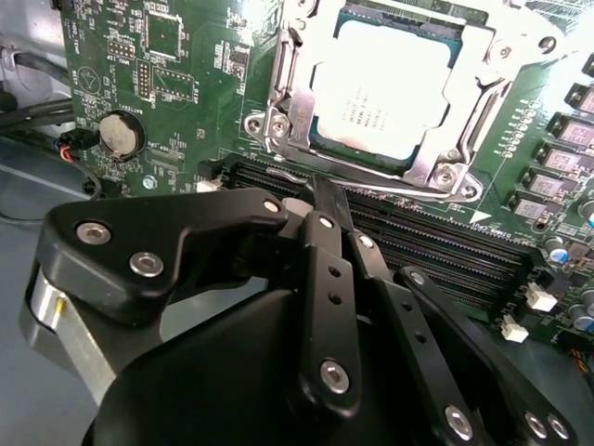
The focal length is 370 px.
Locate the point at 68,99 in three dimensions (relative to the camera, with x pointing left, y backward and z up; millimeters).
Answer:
(123, -196, 65)

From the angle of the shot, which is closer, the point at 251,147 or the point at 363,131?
the point at 363,131

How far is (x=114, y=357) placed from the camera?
6.4cm

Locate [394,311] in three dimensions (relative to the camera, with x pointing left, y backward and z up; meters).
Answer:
(-0.025, -0.092, -0.023)

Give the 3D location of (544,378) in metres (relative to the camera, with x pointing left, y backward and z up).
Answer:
(-0.110, -0.161, -0.070)

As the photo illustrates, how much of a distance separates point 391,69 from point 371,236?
73 mm

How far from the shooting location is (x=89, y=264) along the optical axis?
6.8 centimetres

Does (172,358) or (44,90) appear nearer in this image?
(172,358)

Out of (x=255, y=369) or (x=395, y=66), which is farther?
(x=395, y=66)

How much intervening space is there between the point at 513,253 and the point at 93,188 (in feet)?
0.687

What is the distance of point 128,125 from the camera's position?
0.173m

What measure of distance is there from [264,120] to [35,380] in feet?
0.411

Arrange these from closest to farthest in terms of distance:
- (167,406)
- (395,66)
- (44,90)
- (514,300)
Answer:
(167,406) → (395,66) → (514,300) → (44,90)

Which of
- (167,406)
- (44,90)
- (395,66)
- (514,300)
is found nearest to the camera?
(167,406)

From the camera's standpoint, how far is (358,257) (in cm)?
11.7

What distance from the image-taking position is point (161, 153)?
0.603ft

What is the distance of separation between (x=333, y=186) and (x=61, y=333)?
10.8cm

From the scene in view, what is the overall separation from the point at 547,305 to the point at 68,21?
0.779 ft

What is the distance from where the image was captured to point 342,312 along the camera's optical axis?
3.25 inches

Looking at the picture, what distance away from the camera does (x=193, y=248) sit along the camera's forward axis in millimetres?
92

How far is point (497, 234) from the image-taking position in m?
0.157

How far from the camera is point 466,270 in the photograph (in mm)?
165

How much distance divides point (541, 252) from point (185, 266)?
0.475 feet
